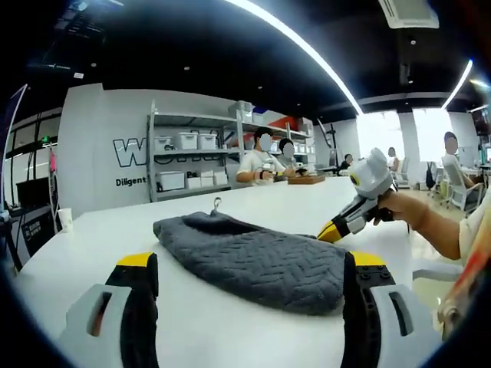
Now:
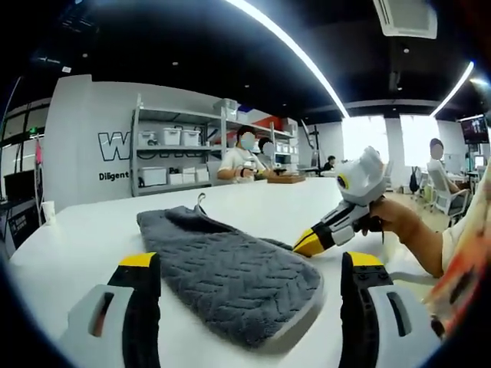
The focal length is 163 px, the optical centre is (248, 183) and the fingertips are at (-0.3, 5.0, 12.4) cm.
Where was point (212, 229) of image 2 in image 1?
[241, 230]
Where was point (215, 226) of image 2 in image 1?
[244, 227]
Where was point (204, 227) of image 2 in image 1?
[233, 229]
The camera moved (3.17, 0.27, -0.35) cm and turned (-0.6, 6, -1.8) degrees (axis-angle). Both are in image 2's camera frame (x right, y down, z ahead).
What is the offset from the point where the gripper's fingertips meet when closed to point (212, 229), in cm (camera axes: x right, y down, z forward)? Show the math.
In image 1: (241, 230)
Lens distortion: too large to triangulate
Depth by eye ≈ 29.5 cm
Right of the camera ≈ -6.8 cm
Down from the camera ≈ 8.7 cm
Offset = (right, down, depth) − fingertips = (-6.8, 8.7, 29.5) − (-0.3, 5.0, 12.4) = (-6.5, 3.7, 17.1) cm
Between the fingers? no
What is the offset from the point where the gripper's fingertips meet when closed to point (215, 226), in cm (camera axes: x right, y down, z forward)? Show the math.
In image 1: (244, 227)
Lens distortion: too large to triangulate
Depth by eye ≈ 29.4 cm
Right of the camera ≈ -6.1 cm
Down from the camera ≈ 8.0 cm
Offset = (right, down, depth) − fingertips = (-6.1, 8.0, 29.4) − (-0.3, 5.0, 12.4) = (-5.8, 3.0, 17.0) cm
Between the fingers? no
